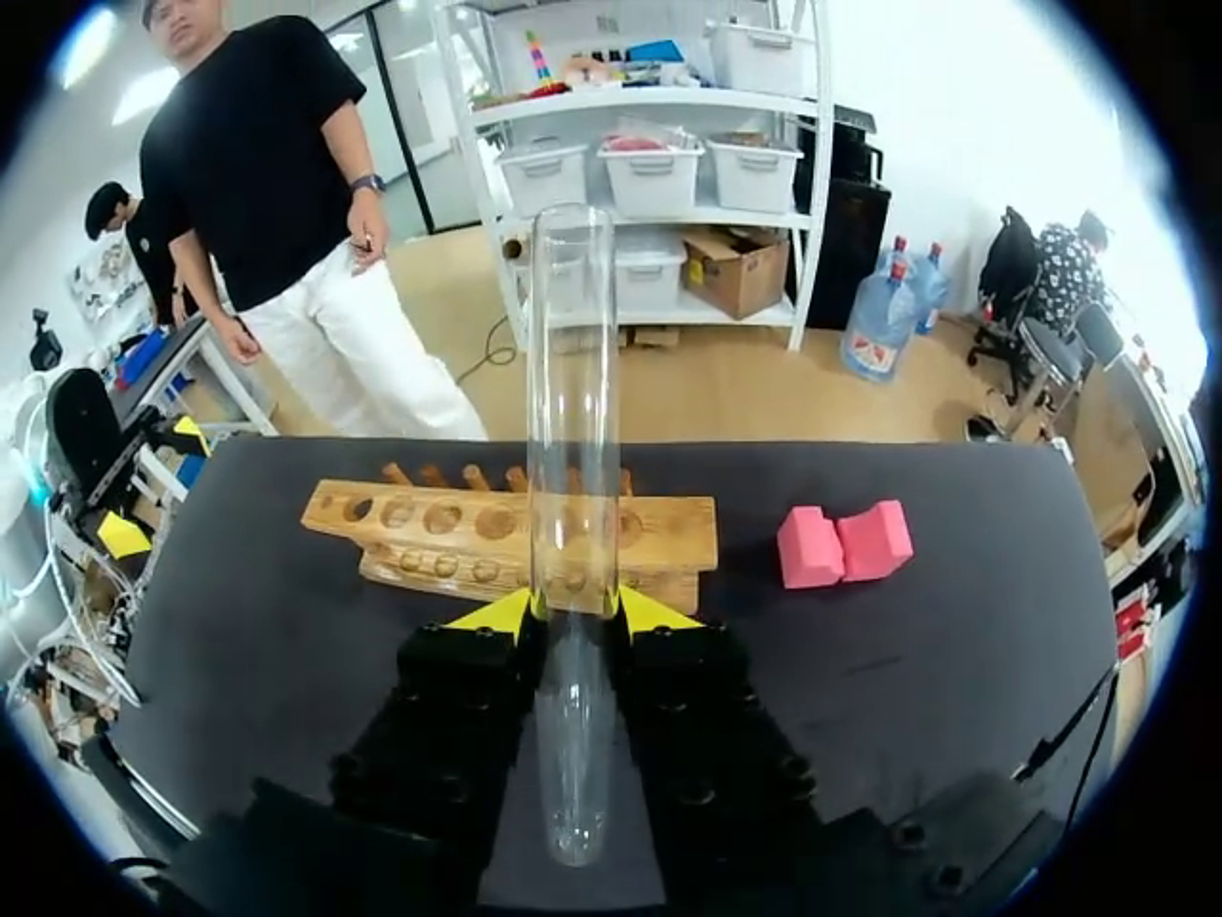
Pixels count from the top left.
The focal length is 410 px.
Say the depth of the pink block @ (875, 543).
Approximately 20.7 centimetres.

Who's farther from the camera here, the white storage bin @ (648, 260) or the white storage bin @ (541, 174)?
The white storage bin @ (648, 260).

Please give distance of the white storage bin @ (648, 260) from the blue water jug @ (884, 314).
Approximately 89.8 centimetres.

